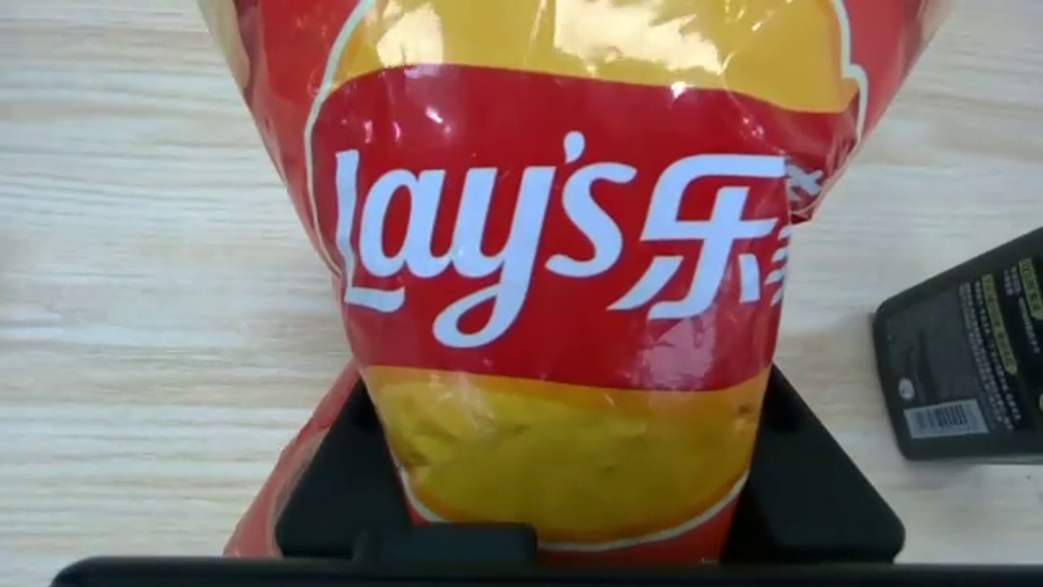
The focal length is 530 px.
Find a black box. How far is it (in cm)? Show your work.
Position in the image: (970, 367)
Opposite edges: (957, 266), (957, 459)
Apparent span = 459 - 266 = 193 px
True span ≈ 6.6 cm
Distance from the camera = focal length × true span / apparent span = 530 × 6.6 / 193 = 18.1 cm
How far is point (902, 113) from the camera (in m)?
0.255
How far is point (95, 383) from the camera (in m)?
0.205
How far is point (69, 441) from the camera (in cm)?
19.8
